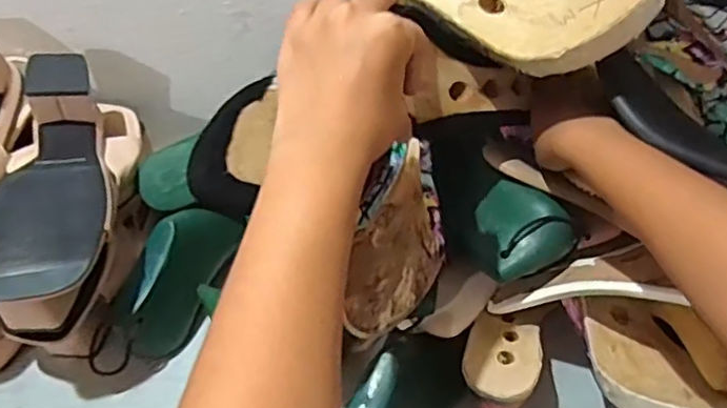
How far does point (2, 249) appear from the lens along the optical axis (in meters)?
0.521

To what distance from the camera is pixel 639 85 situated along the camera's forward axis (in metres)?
0.454

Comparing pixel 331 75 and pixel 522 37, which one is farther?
pixel 522 37

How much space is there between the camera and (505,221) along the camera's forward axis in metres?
0.509

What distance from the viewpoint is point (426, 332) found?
1.780 feet

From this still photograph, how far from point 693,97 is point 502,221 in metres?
0.185

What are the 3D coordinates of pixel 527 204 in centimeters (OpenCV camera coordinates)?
(13.6, 0.0, 51.2)

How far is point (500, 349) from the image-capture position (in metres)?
0.512

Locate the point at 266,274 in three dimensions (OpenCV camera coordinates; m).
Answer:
(-0.038, 0.029, 0.278)

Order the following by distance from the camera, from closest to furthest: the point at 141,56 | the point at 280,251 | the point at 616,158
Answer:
the point at 280,251
the point at 616,158
the point at 141,56

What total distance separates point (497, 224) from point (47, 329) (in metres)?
0.368

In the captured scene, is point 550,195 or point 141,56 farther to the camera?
point 141,56

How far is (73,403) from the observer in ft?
2.020

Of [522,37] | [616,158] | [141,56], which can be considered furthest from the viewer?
[141,56]

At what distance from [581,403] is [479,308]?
0.413 feet

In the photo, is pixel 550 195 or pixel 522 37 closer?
pixel 522 37

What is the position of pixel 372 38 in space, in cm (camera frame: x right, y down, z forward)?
(0.7, -8.3, 32.8)

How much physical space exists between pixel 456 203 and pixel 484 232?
0.065m

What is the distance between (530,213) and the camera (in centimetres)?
50.6

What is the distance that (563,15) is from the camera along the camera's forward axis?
42.4cm

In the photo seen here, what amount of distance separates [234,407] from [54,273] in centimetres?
32.6

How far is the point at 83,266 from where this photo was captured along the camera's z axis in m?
0.528

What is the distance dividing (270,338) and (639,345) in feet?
1.111
